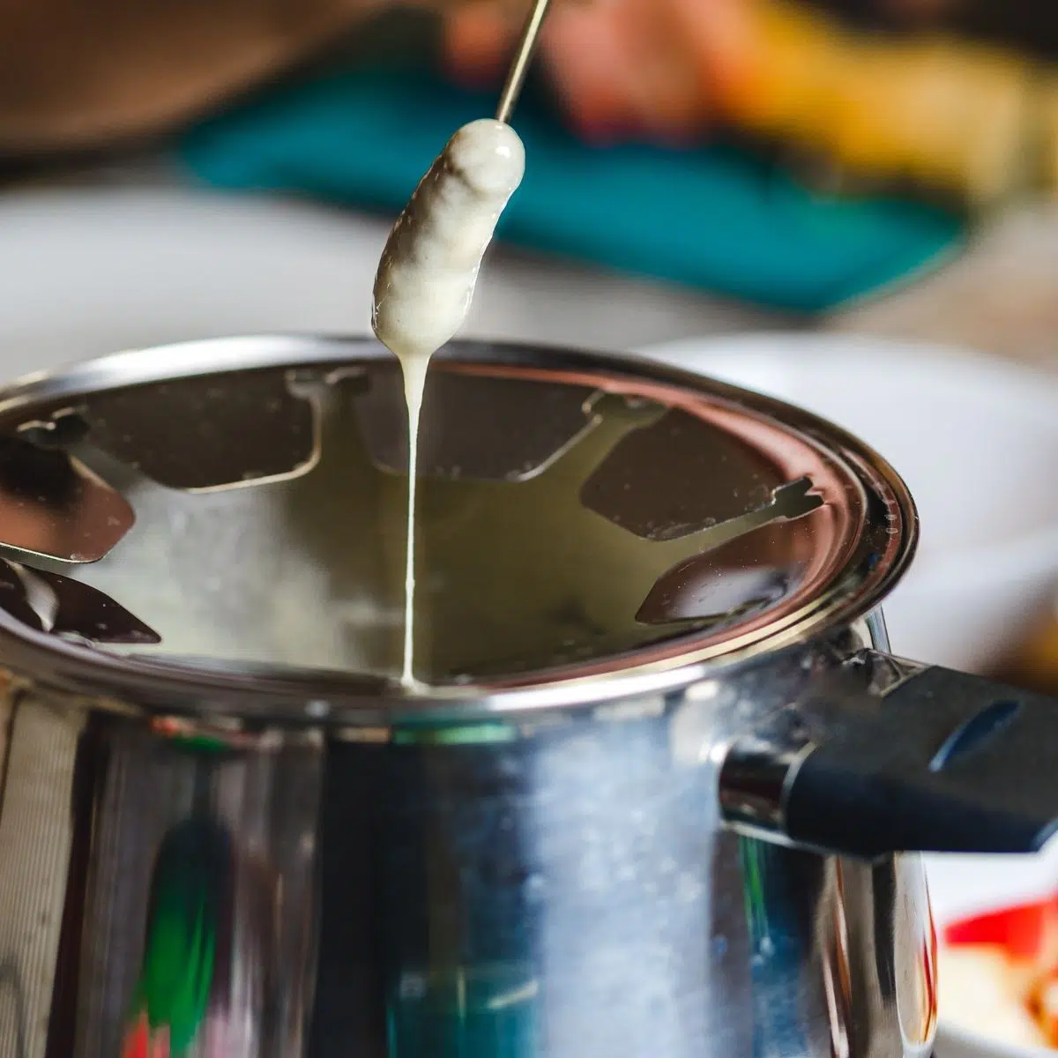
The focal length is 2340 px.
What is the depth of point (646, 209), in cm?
68.1
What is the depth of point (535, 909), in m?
0.345
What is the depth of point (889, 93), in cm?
67.9
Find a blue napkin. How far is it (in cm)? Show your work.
Location: (576, 190)
Endpoints: (205, 122), (935, 259)
Size in the image = sqrt((935 - 205)**2 + (259 - 122)**2) = 743 px
Real size ~ 22.0 cm
Depth = focal length * real size / size in the image = 2340 * 22.0 / 743 = 69.3 cm
